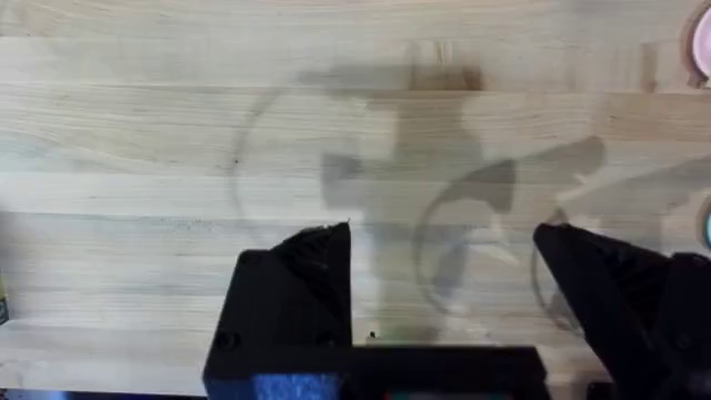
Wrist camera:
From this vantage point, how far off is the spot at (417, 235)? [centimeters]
43.4 cm
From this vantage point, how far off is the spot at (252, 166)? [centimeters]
42.7 cm
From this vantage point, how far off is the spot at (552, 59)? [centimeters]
39.0 cm
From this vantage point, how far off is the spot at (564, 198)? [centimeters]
41.9 cm
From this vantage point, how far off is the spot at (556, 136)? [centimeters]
40.5 cm
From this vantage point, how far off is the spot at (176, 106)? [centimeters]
41.7 cm
